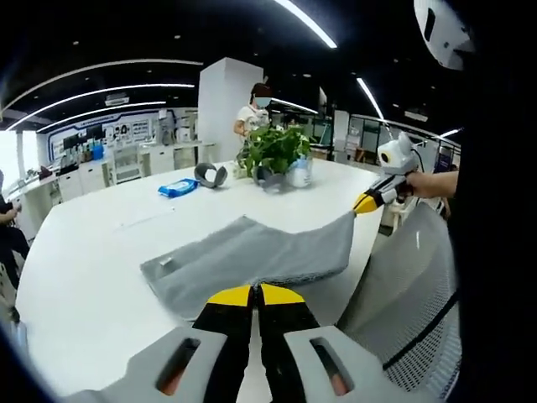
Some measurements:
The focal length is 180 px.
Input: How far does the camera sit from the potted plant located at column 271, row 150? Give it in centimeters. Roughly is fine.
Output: 81 cm
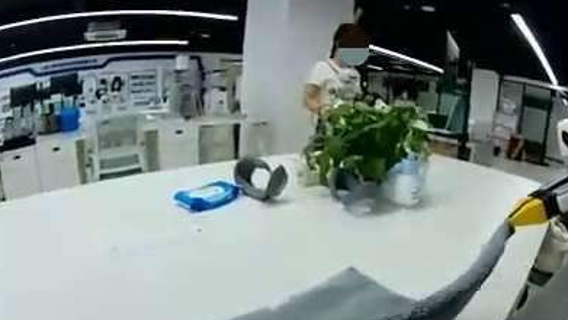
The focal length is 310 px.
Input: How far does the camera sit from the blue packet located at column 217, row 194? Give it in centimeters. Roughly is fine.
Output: 81 cm
